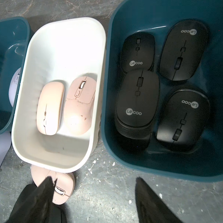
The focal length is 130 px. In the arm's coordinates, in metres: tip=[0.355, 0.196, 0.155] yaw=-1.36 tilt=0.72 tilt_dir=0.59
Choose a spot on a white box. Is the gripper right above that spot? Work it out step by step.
White box: pixel (47, 160)
Spot straight below the gripper: (120, 157)
Error right in the picture ≈ -0.120 m
Error up in the picture ≈ -0.005 m
Picture right, in the arm's axes = (cos(yaw), sin(yaw)) = (cos(-1.36), sin(-1.36)) = (0.209, -0.978)
Picture up, in the arm's axes = (-sin(yaw), cos(yaw)) = (0.978, 0.209)
Move = error right · picture right + error up · picture up = -0.120 · (0.209, -0.978) + (-0.005) · (0.978, 0.209) = (-0.030, 0.116) m
Target = tip + move = (0.355, 0.196) + (-0.030, 0.116) = (0.325, 0.312) m
Distance to move = √((-0.030)² + 0.116²) = 0.120 m
Lined up (within 0.02 m)? 0.120 ≥ 0.02, so no
